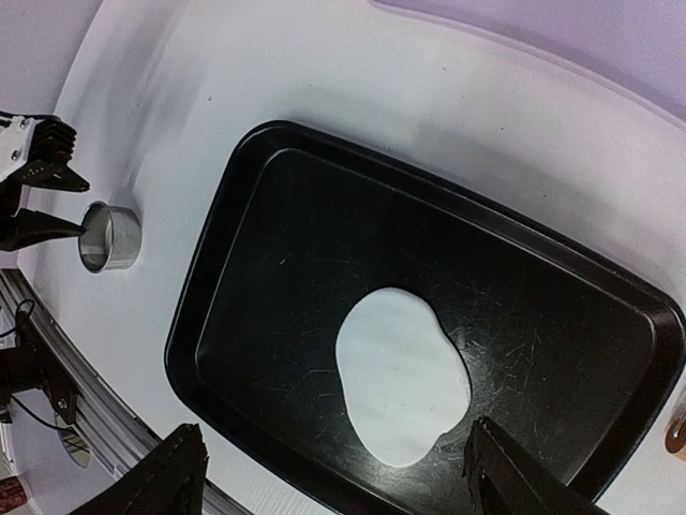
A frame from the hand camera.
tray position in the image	(268, 215)
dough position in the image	(402, 376)
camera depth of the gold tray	can't see any gold tray
